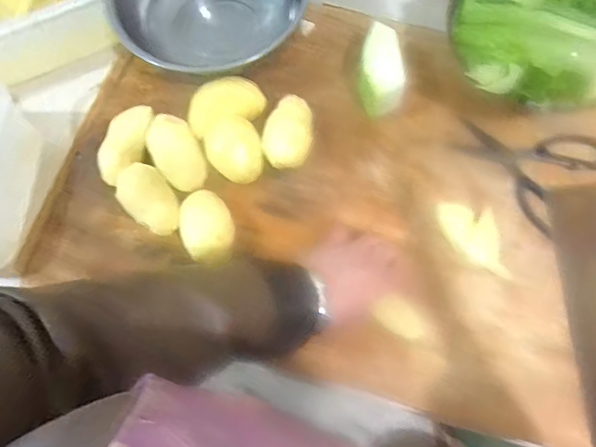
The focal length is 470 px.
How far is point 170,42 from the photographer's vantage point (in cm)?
60.8

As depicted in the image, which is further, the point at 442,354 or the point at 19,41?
the point at 19,41

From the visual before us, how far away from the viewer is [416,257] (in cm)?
49.7

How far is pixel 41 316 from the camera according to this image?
25.9cm

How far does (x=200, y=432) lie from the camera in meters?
0.17

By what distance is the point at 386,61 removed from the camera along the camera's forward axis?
1.689 feet

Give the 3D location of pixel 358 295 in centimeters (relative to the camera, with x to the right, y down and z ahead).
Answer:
(5.6, 6.7, 43.6)

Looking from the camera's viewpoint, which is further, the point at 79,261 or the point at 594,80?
the point at 79,261

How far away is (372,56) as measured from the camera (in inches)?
20.29

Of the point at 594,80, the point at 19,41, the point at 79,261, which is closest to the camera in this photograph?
the point at 594,80

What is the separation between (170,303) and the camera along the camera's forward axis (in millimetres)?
310

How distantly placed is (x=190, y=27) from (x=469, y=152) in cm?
39.5

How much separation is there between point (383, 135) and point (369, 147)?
1.00 inches

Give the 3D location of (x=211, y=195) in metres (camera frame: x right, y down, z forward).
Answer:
(-0.092, -0.029, 0.499)

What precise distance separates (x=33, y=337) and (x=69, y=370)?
0.086ft

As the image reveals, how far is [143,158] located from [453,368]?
39.8 centimetres

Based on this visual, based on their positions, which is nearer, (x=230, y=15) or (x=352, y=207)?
(x=352, y=207)

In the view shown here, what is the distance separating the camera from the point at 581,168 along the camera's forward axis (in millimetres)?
512

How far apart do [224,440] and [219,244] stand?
31.1 cm

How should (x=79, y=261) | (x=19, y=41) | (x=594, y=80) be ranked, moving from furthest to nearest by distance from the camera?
(x=19, y=41) → (x=79, y=261) → (x=594, y=80)

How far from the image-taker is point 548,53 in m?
0.46

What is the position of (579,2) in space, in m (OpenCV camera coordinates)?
(0.277, -0.218, 0.454)

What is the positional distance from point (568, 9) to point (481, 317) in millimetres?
317
